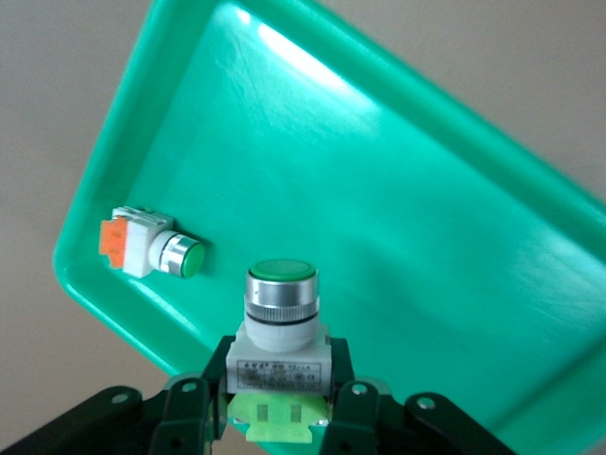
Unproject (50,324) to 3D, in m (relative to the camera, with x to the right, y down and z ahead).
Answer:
(-0.217, 0.084, 0.321)

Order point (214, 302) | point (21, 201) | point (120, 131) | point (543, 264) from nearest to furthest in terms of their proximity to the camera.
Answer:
point (543, 264) < point (120, 131) < point (214, 302) < point (21, 201)

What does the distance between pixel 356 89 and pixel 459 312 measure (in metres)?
0.147

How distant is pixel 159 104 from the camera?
237 mm

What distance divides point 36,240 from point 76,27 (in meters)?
0.165

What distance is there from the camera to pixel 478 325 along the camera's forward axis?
8.99 inches

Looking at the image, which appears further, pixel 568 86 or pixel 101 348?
pixel 101 348

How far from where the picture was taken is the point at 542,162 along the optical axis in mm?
182

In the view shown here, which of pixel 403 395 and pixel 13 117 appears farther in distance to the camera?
pixel 13 117

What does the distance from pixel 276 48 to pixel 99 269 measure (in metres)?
0.208

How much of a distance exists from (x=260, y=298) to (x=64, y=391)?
315 mm

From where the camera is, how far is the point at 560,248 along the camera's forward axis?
0.206m

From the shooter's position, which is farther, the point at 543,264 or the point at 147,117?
the point at 147,117

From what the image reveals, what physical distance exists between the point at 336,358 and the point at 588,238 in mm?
152

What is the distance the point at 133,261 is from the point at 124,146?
0.245 ft

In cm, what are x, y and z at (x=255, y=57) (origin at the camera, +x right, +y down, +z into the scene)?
(-2.8, -10.0, 22.1)

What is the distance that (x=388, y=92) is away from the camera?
0.197 metres

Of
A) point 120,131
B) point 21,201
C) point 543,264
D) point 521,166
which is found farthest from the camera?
point 21,201

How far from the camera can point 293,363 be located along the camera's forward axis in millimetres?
129

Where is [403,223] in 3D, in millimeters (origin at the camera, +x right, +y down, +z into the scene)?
(60, -3, 224)

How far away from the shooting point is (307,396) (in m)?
0.131

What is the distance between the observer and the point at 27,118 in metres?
0.272

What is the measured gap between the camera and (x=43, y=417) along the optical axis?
356 mm
